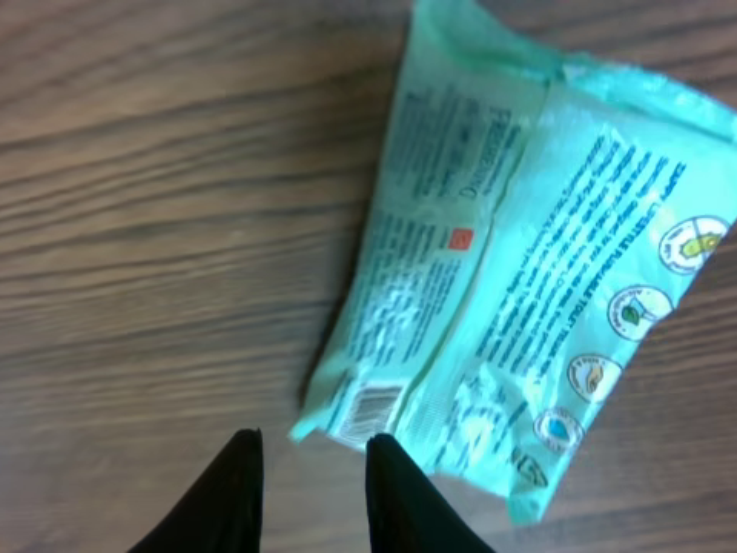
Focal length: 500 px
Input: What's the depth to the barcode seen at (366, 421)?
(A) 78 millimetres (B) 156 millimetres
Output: B
